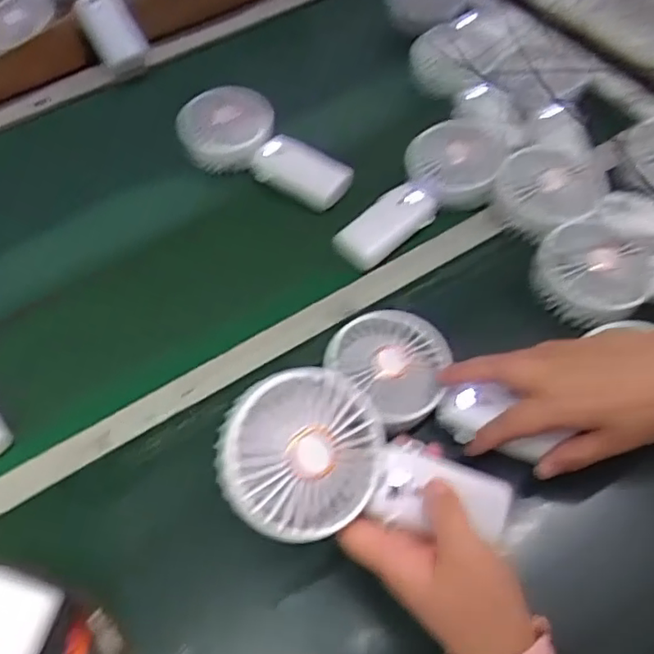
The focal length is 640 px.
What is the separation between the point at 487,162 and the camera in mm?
594

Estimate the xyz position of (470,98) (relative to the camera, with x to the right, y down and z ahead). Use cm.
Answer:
(14.2, -22.6, 64.6)

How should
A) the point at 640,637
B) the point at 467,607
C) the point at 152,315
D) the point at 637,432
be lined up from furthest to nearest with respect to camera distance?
the point at 152,315 → the point at 640,637 → the point at 637,432 → the point at 467,607

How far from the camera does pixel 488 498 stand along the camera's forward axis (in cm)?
39.1

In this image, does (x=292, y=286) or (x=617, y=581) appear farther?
(x=292, y=286)

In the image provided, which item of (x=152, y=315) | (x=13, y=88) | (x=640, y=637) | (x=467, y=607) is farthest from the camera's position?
(x=13, y=88)

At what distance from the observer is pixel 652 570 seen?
1.707 ft

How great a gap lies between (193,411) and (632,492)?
1.171 ft

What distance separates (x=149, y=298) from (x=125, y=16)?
0.335 m

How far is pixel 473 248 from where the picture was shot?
1.880ft

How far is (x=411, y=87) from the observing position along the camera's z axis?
0.720m

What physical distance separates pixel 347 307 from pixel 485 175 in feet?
0.585

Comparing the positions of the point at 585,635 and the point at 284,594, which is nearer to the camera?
the point at 284,594

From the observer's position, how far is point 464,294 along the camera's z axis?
0.547 metres

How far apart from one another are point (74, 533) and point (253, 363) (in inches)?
7.27

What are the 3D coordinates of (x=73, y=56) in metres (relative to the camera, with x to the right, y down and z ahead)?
(-0.285, -0.304, 0.712)

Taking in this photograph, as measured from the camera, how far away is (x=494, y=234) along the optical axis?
58.1 centimetres

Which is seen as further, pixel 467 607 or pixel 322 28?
pixel 322 28

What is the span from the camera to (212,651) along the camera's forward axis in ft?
1.349

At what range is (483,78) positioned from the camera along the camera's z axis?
0.656 meters

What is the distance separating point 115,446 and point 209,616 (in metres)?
0.147

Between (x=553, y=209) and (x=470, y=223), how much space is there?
7.7 centimetres

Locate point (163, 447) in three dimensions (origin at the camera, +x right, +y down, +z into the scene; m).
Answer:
(-0.124, 0.091, 0.476)
